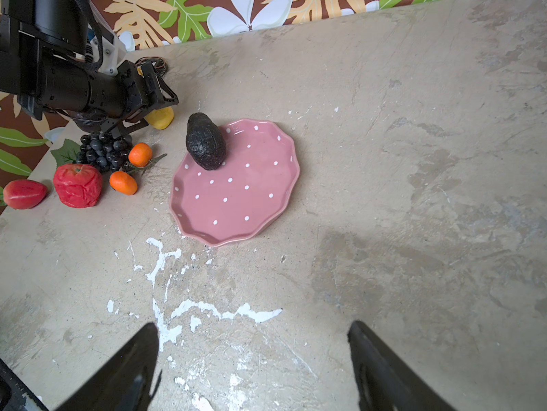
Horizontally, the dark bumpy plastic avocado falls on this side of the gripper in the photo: left
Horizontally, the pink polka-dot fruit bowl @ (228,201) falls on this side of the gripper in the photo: left
